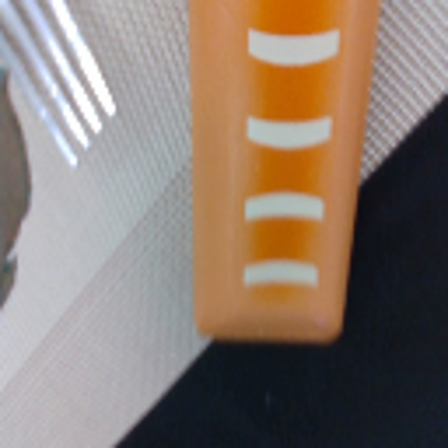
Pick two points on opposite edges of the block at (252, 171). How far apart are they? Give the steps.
Real size ≈ 4.6 cm
Edges: (194, 171), (358, 171)
Size in the image = 358 − 194 = 164 px
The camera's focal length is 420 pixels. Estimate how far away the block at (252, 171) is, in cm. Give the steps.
Depth = focal length × real size / size in the image = 420 × 4.6 / 164 = 11.8 cm
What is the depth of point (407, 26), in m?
0.131
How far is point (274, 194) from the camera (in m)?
0.119
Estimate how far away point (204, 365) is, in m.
0.173
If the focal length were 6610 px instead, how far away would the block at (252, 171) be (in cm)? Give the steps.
Depth = focal length × real size / size in the image = 6610 × 4.6 / 164 = 185.4 cm
